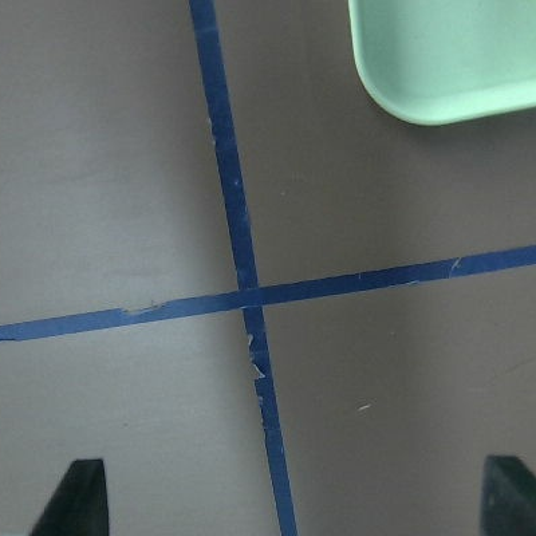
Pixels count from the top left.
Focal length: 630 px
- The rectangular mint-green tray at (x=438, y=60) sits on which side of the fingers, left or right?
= right
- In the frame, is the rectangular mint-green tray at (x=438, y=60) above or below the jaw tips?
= above
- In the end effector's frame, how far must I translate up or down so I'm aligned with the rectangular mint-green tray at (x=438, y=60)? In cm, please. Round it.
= up: 12
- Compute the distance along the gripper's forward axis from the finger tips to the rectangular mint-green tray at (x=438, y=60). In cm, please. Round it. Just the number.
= 13
